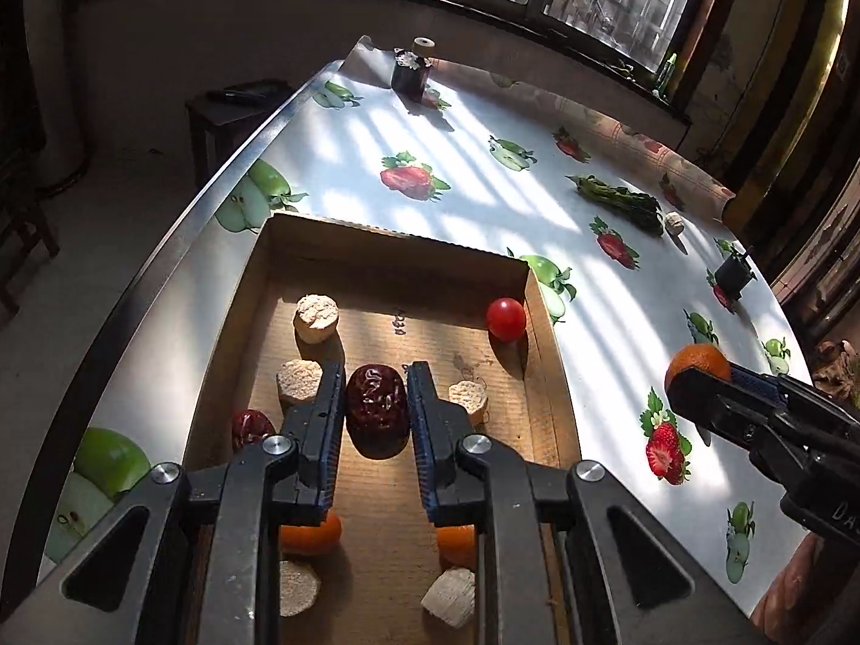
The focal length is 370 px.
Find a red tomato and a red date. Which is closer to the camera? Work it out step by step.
Red tomato: pixel (505, 314), depth ~ 25.3 cm
Red date: pixel (377, 410), depth ~ 10.2 cm
Compare the depths: 10.2 < 25.3
Answer: red date
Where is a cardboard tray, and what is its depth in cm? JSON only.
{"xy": [414, 297], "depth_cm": 27.4}
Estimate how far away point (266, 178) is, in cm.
31.2
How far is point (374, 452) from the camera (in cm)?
10.6
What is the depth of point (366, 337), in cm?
24.4
